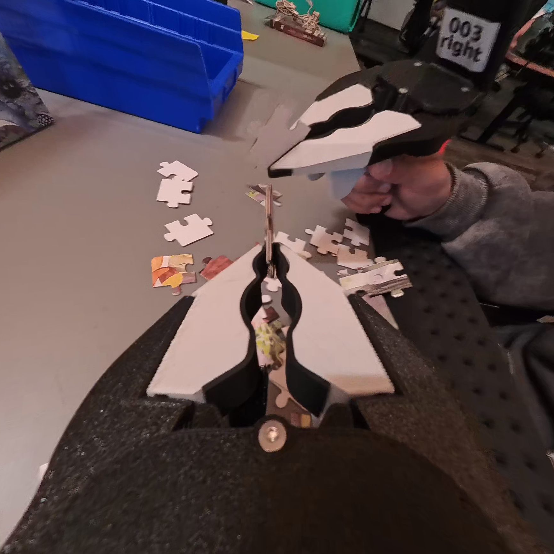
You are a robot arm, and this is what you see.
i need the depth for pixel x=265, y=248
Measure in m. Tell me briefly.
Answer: In this image, the depth of pixel x=265, y=248 is roughly 0.128m.
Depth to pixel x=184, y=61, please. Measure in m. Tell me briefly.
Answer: In this image, the depth of pixel x=184, y=61 is roughly 0.277m.
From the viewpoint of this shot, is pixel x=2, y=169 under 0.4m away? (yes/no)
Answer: yes
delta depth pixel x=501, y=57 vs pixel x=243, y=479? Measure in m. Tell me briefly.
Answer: The extra depth of pixel x=501, y=57 over pixel x=243, y=479 is 0.118m.
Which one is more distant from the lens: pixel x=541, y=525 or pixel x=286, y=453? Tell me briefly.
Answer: Between pixel x=286, y=453 and pixel x=541, y=525, the one that lies farther from the camera is pixel x=541, y=525.
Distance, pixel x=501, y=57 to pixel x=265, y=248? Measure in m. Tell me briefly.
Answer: The straight-line distance between pixel x=501, y=57 and pixel x=265, y=248 is 0.205m.
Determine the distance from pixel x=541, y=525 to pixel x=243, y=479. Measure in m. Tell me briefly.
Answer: Straight-line distance, pixel x=541, y=525 to pixel x=243, y=479: 0.226m.
